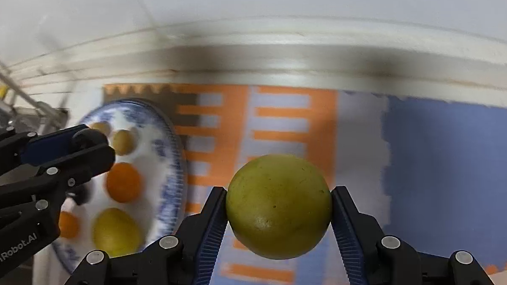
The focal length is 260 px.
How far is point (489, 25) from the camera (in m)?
0.179
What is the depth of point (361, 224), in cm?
8.8
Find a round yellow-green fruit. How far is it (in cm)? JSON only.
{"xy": [279, 206], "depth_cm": 9.6}
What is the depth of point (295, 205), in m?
0.097
